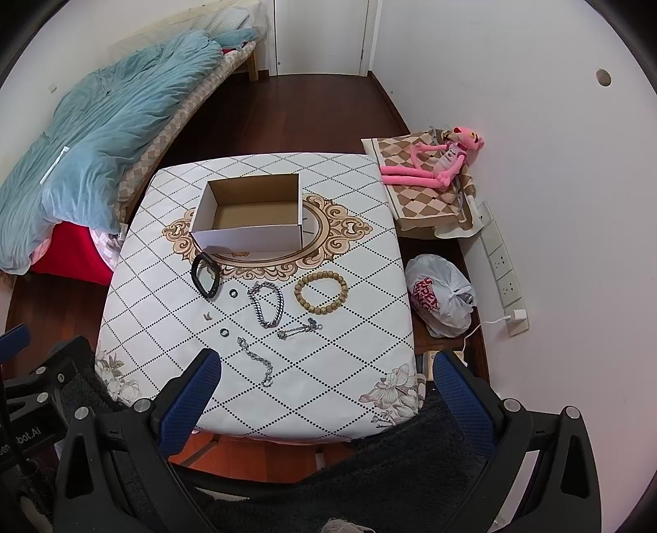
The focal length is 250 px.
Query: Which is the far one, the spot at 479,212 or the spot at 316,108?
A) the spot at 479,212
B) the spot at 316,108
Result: B) the spot at 316,108
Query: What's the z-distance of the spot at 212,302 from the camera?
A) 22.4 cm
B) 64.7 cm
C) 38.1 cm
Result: C) 38.1 cm
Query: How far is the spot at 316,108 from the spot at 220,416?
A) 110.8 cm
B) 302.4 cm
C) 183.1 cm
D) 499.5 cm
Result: C) 183.1 cm
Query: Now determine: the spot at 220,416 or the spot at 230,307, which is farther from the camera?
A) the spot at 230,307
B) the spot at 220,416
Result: A) the spot at 230,307
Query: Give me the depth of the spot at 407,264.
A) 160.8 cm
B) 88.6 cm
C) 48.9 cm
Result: B) 88.6 cm
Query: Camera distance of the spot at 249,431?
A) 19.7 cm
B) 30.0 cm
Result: B) 30.0 cm
